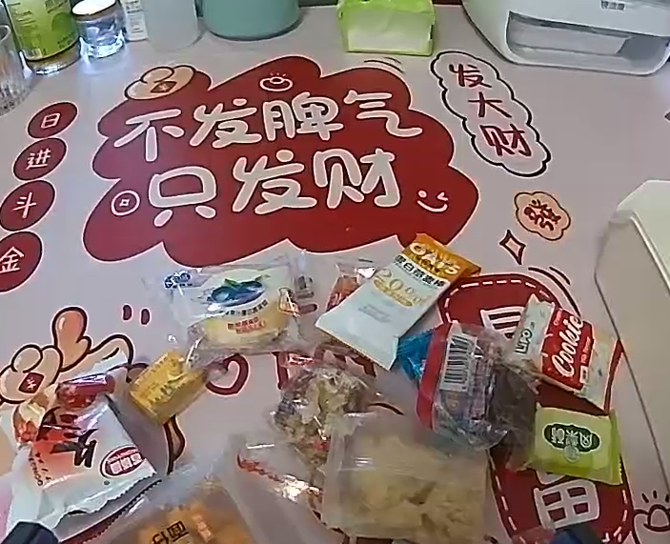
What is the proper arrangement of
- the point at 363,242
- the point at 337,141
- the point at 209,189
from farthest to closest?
1. the point at 337,141
2. the point at 209,189
3. the point at 363,242

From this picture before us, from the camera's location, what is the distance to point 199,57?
24.54 inches

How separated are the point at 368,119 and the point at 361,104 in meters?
0.03

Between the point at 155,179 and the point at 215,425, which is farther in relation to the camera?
the point at 155,179

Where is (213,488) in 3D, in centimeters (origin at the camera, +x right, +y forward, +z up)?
(-6.2, 27.9, -10.9)

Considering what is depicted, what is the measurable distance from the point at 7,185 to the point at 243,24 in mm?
318

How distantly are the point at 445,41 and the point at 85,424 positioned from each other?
22.82 inches

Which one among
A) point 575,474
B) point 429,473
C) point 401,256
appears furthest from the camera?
point 401,256

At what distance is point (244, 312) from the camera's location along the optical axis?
0.34m

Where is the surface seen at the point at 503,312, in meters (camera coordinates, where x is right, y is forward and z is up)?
(0.119, 0.403, -0.027)

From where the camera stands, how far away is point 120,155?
0.51m

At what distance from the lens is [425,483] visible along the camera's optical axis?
28.9 centimetres

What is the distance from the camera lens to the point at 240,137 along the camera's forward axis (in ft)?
1.72

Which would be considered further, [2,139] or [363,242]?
[2,139]

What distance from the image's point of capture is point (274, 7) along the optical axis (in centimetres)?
62.8

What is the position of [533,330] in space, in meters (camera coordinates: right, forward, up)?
(0.131, 0.371, -0.035)

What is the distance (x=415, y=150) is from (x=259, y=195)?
0.15 metres

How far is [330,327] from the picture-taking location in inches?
14.03

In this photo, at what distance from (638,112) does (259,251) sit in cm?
46.4

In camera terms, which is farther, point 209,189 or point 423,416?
point 209,189

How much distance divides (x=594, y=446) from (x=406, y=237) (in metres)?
0.21

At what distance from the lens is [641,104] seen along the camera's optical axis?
1.979ft

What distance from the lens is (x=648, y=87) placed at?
2.072 ft
